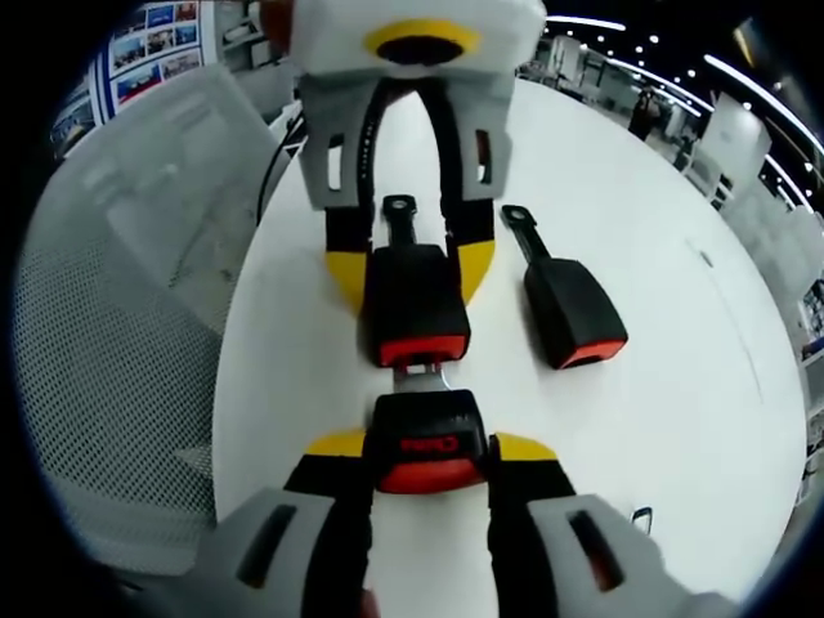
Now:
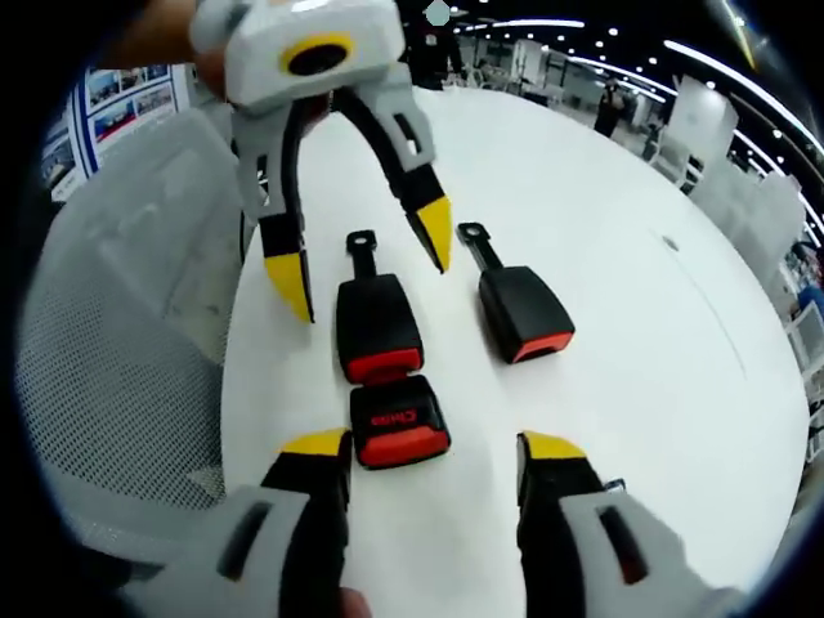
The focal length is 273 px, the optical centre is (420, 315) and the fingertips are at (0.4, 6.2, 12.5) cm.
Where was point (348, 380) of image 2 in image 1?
[375, 363]
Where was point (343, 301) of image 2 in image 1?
[375, 271]
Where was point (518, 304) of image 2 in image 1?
[571, 303]
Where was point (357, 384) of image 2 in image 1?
[386, 369]
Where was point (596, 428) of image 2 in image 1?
[634, 447]
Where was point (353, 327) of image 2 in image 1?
[386, 303]
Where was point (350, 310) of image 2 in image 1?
[384, 283]
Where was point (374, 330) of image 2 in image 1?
[412, 309]
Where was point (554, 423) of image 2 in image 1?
[595, 439]
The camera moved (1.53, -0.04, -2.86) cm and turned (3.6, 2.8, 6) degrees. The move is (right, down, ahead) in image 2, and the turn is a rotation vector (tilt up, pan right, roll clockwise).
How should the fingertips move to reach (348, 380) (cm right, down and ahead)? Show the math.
Match in image 1: (375, 363)
Lens distortion: too large to triangulate
Depth ≈ 16.0 cm
Right of the camera ≈ -4.4 cm
Down from the camera ≈ 4.0 cm
From the fingertips = (right, down, depth) − fingertips = (-4.4, 4.0, 16.0) − (0.4, 6.2, 12.5) = (-4.8, -2.2, 3.5) cm
Between the fingers? no
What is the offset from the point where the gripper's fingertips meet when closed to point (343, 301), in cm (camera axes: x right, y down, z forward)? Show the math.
Match in image 1: (375, 271)
Lens distortion: too large to triangulate
Depth ≈ 17.3 cm
Right of the camera ≈ -5.1 cm
Down from the camera ≈ -0.9 cm
From the fingertips = (right, down, depth) − fingertips = (-5.1, -0.9, 17.3) − (0.4, 6.2, 12.5) = (-5.5, -7.1, 4.8) cm
Between the fingers? no
